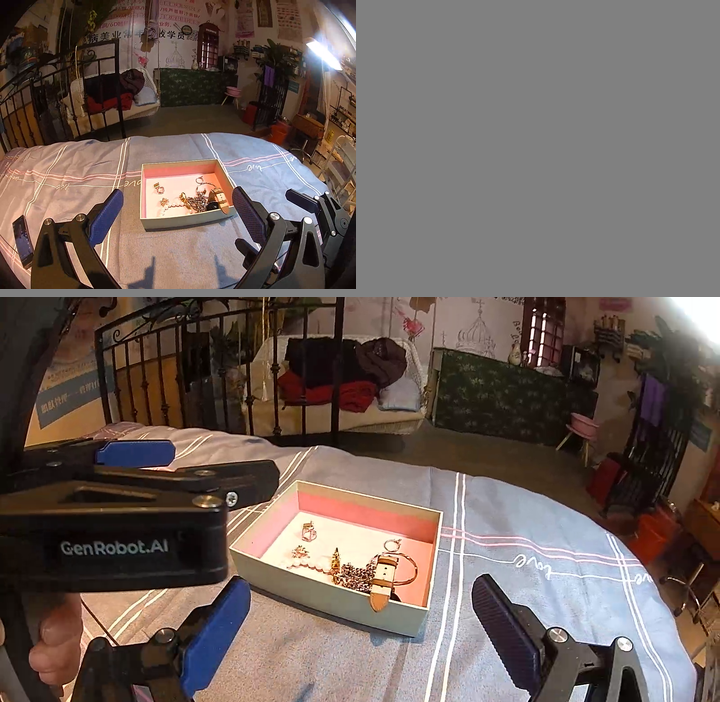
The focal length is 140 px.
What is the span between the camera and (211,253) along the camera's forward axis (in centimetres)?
19.3

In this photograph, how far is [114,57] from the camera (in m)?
0.66

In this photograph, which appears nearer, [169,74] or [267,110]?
[267,110]

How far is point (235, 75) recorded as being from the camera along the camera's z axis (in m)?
2.72

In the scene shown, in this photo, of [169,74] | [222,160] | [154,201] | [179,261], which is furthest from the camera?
[169,74]

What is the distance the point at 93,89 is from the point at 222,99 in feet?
8.52

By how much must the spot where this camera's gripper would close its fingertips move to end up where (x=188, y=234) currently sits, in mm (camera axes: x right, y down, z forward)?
(21, 130, 100)

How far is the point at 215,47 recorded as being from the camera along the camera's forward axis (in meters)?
2.45

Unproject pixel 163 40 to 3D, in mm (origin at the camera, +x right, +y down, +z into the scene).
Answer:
(-294, -2164, 2066)

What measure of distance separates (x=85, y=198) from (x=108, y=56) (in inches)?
102.23

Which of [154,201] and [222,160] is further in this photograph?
[222,160]

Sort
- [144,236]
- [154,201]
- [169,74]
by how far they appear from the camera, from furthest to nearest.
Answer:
[169,74]
[154,201]
[144,236]

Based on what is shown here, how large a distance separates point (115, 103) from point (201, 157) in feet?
4.20

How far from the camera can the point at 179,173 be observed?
36.4cm

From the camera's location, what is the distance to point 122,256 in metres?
0.18

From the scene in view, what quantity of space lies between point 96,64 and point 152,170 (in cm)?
257.3

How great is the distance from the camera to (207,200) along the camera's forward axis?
0.988ft

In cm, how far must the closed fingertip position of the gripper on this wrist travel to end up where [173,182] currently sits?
22.2

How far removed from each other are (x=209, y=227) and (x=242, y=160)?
0.863 feet

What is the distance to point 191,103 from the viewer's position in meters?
2.64

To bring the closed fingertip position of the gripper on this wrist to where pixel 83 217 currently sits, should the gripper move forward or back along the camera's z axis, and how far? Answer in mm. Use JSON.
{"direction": "back", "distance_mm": 67}

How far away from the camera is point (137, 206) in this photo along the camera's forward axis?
0.28 metres

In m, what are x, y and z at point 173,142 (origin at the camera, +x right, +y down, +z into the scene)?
(-0.015, -0.026, 0.509)

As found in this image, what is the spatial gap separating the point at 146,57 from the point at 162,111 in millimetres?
1169

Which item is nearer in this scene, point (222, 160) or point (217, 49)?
point (222, 160)

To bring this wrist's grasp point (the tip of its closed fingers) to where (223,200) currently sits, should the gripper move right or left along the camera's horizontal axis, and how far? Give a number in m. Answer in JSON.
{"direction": "right", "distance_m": 0.089}

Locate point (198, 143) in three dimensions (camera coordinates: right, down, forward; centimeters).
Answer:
(7.7, -2.4, 50.6)
